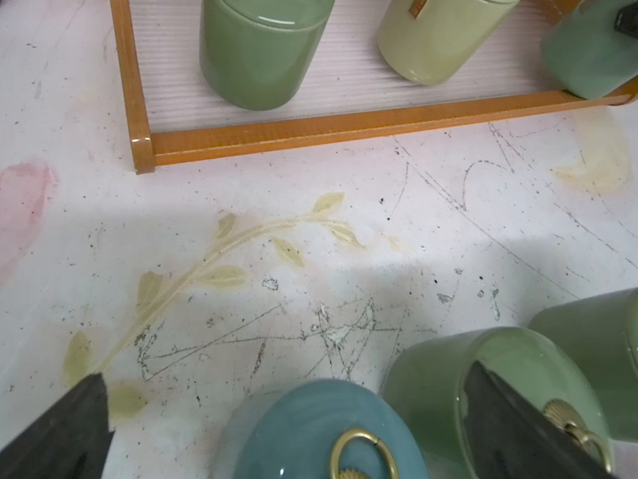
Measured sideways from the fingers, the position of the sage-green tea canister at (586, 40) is 26 cm to the right.
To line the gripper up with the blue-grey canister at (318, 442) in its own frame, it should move 1 cm to the right and 4 cm down.
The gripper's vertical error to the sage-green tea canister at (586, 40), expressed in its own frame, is 5 cm up.
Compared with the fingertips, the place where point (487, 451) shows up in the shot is lower.
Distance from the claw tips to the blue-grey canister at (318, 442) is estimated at 4 cm.
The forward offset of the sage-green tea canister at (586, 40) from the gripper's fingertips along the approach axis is 28 cm.
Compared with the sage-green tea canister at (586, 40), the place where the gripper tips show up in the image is lower.
